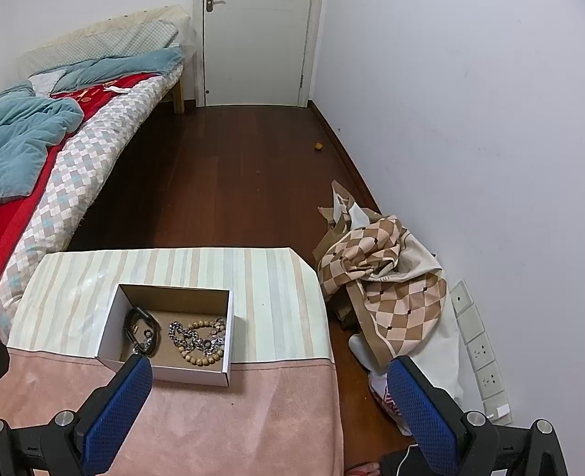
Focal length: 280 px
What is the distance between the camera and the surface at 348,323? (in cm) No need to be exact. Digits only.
87
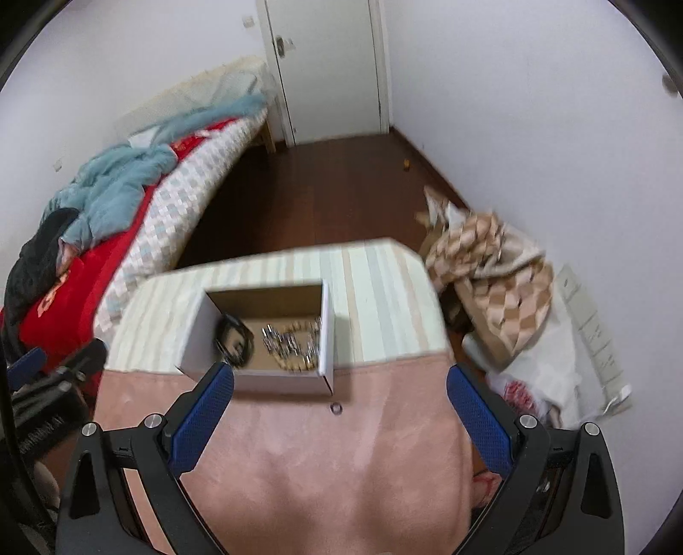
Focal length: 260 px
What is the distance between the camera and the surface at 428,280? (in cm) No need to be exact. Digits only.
39
